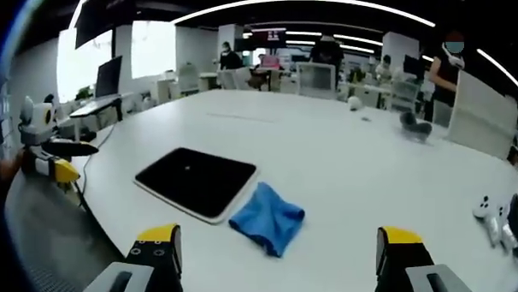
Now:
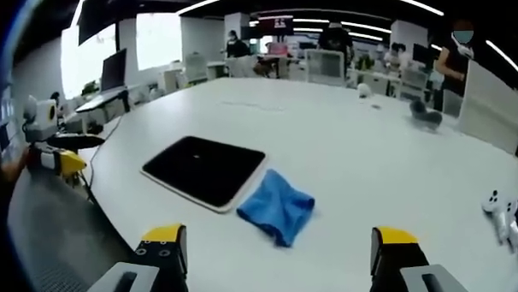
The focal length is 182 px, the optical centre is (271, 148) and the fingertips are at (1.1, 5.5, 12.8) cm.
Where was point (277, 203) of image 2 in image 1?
[268, 215]
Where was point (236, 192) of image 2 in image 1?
[227, 203]
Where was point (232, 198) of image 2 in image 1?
[223, 209]
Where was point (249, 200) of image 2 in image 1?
[240, 212]
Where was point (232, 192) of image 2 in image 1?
[223, 203]
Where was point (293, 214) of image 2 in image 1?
[284, 225]
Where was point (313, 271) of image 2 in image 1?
[304, 281]
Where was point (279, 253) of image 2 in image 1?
[269, 264]
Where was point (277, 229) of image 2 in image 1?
[268, 239]
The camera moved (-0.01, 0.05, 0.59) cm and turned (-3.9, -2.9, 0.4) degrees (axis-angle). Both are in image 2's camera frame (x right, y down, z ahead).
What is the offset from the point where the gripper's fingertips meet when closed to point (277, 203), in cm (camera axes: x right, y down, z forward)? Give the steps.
Match in image 1: (268, 215)
Lens distortion: small
Corrected for the turn = (268, 215) rotated by (3.9, 2.9, -0.4) degrees = (278, 201)
Parallax in y = 201 - 203 = -2 px, too small to triangulate
Depth: about 22.4 cm
Right of the camera: about 0.8 cm
Down from the camera: about 7.1 cm
Offset = (right, down, depth) - fingertips = (0.8, 7.1, 22.4) - (1.1, 5.5, 12.8) = (-0.3, 1.6, 9.6) cm
Between the fingers? no
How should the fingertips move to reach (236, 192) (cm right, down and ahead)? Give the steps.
Match in image 1: (227, 203)
Lens distortion: small
Corrected for the turn = (227, 203) rotated by (3.9, 2.9, -0.4) degrees = (238, 189)
Parallax in y = 189 - 192 = -3 px, too small to triangulate
Depth: about 26.4 cm
Right of the camera: about -5.3 cm
Down from the camera: about 6.7 cm
Offset = (right, down, depth) - fingertips = (-5.3, 6.7, 26.4) - (1.1, 5.5, 12.8) = (-6.4, 1.2, 13.6) cm
Between the fingers? no
